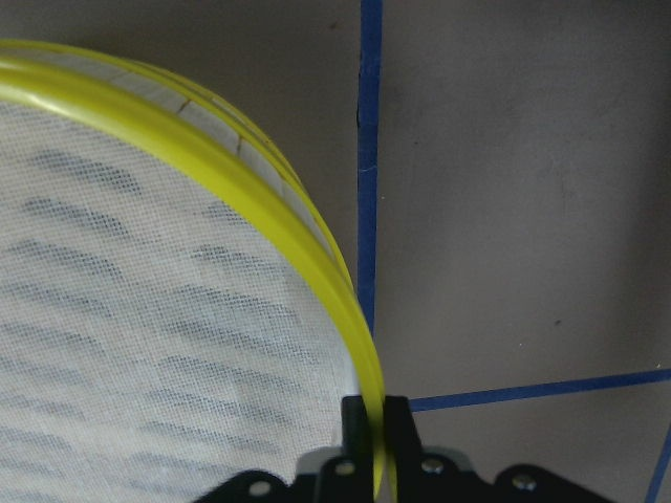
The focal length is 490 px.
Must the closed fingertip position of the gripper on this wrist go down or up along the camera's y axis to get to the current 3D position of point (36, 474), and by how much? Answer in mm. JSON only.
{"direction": "down", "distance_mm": 27}

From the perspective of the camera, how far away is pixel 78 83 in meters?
0.11

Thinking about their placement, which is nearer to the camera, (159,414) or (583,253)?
(159,414)

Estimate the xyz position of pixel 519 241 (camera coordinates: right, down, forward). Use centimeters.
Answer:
(10.4, -0.6, 27.9)

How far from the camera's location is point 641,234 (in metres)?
0.29

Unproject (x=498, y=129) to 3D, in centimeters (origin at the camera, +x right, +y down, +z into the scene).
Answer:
(8.3, -6.3, 25.2)

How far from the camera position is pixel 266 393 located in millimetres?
180

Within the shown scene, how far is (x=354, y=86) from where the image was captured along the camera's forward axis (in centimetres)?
23.3

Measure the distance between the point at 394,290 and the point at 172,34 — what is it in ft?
0.56

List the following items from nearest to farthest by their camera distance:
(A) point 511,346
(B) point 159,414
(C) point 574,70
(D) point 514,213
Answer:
(B) point 159,414, (C) point 574,70, (D) point 514,213, (A) point 511,346

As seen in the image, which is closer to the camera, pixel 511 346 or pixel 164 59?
pixel 164 59

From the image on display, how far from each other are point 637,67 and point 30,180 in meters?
0.28

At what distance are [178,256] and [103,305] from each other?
0.03 m

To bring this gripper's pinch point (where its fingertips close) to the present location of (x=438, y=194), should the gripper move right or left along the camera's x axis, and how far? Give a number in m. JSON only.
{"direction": "right", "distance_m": 0.042}

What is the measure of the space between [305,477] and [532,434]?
0.28m

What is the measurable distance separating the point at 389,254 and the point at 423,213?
2.9cm

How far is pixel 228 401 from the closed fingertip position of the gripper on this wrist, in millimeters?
56

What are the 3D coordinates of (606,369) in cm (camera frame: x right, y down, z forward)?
(18.1, 7.9, 32.7)

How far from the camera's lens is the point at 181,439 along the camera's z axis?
185mm

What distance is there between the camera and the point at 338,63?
228mm

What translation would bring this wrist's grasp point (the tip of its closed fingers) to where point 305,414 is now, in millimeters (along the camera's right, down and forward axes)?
(-24, 3, 23)

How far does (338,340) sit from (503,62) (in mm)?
171

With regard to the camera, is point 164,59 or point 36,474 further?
point 164,59

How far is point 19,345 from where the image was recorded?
168mm

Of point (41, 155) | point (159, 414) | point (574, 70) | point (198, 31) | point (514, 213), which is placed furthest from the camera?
point (514, 213)

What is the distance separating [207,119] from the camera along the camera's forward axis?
0.420 ft

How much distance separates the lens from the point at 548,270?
0.950 ft
